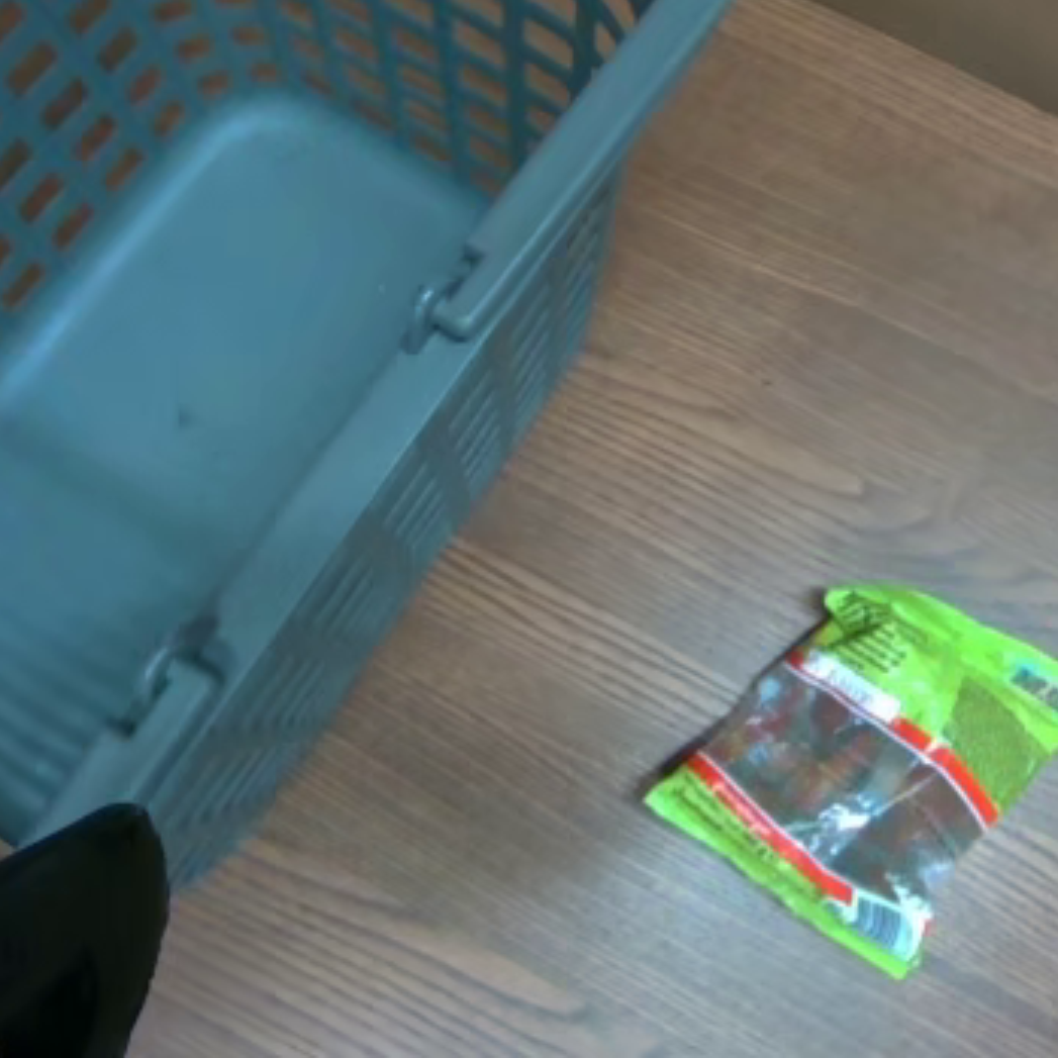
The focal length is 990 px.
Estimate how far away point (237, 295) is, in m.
0.50
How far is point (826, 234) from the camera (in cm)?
54.5
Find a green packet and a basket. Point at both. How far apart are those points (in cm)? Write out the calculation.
Green packet: at (889, 738), depth ≈ 44.3 cm
Basket: at (156, 222), depth ≈ 50.8 cm
Gap in the image plane ≈ 44.4 cm
Depth gap = 50.8 - 44.3 = 6.5 cm
Total distance = √(gap in the image plane² + depth gap²) = √(44.4² + 6.5²) = 44.9 cm
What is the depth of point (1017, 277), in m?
0.54
